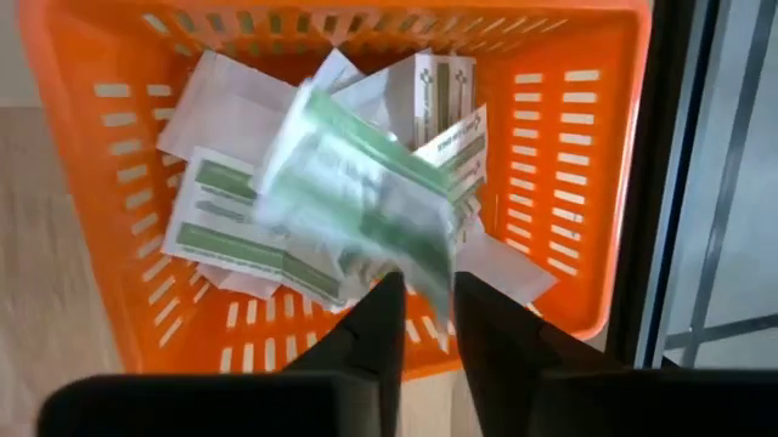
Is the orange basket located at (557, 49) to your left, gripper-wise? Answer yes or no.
no

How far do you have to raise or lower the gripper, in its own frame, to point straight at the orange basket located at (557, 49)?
2.5 inches up

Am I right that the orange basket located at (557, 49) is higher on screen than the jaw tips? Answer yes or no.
yes

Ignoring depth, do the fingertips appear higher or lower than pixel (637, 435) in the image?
higher

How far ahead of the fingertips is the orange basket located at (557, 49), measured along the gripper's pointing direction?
2.1 inches

